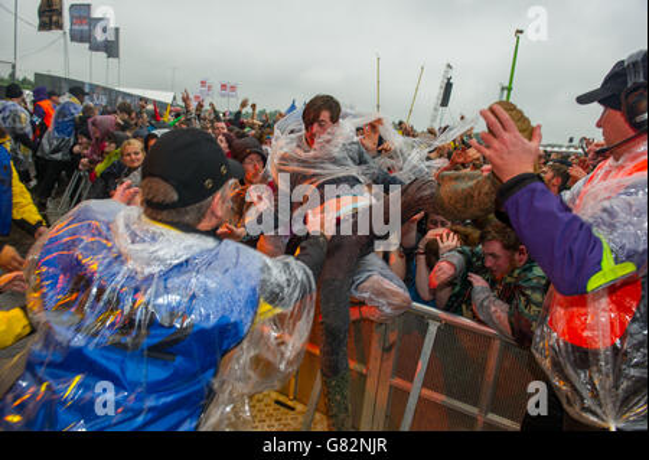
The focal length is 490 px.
how wide is the muddy boot at pixel [338, 403], more than 0.2 feet?
[A] No
[B] Yes
-> B
need width of the black baseball cap at pixel [189, 166]
[A] 0.5 feet
[B] 0.7 feet
-> B
For this image, determine the depth of the muddy boot at pixel [338, 403].
[A] 9.5 feet
[B] 6.1 feet
-> B
Now find how far the black baseball cap at pixel [189, 166] is from the metal crowd barrier at pixel [427, 374].
[A] 8.8 feet
[B] 4.1 feet
-> B
Find the distance between the metal crowd barrier at pixel [427, 374] and the camera.
[A] 6.5 feet
[B] 1.4 feet
[C] 2.4 feet
[D] 3.9 feet
-> A
